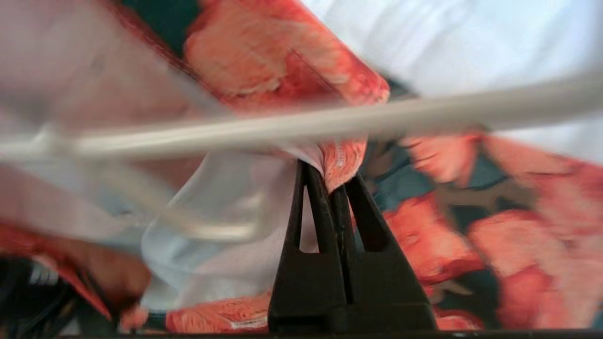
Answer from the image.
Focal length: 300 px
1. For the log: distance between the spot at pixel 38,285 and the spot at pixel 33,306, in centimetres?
3.1 cm
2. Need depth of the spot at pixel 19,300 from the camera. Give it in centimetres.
43.7 cm
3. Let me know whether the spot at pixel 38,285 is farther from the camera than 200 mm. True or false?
true
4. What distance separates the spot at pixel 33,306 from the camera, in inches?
17.4 in
